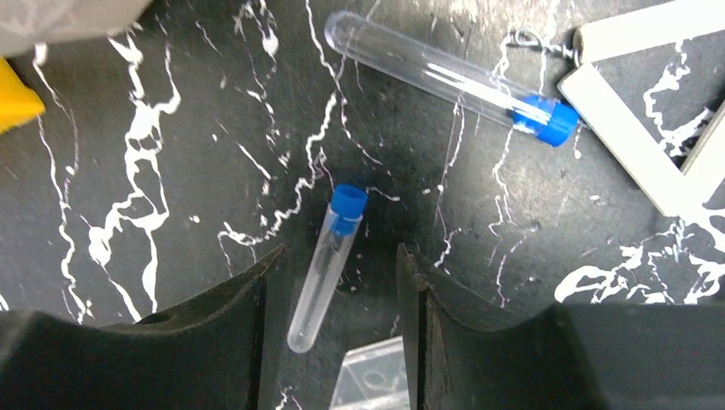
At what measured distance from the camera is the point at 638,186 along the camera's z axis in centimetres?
12.7

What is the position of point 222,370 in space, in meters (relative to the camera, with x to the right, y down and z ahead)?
(-0.026, 0.029, 0.067)

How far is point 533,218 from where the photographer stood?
0.452 ft

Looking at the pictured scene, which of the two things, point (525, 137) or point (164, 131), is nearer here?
point (525, 137)

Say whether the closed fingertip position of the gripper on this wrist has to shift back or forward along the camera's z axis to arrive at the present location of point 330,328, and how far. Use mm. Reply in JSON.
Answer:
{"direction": "forward", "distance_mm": 24}

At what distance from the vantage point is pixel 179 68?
0.454ft

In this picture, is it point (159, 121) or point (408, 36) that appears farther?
point (159, 121)

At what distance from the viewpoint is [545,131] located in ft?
0.382

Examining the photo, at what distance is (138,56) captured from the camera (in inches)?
5.48

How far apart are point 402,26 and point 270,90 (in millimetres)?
52

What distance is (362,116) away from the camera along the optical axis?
0.134 m

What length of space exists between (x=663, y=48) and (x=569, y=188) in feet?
0.162

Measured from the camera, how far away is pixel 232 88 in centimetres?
13.8

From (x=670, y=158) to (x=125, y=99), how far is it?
0.201 metres

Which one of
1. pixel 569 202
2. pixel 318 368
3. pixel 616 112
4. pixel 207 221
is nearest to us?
pixel 616 112

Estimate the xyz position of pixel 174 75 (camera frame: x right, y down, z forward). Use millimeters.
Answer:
(-72, -51, 140)

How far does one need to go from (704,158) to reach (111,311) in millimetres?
262

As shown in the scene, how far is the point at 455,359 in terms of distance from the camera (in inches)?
2.16

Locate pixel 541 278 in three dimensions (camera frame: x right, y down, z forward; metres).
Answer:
(0.071, 0.027, 0.146)

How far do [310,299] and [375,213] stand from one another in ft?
0.160

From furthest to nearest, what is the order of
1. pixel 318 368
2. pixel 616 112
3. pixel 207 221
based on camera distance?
pixel 318 368 > pixel 207 221 > pixel 616 112

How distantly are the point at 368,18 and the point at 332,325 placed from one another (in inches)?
5.09

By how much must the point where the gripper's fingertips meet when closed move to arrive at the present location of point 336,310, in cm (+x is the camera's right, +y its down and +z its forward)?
(-0.4, 2.9, 2.0)

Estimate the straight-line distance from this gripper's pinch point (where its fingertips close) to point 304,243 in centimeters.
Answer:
1.9

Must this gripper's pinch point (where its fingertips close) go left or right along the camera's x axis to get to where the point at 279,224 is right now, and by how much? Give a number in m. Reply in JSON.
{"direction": "left", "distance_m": 0.028}

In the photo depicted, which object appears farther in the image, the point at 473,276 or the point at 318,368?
the point at 318,368

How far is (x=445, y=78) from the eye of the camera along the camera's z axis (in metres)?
0.121
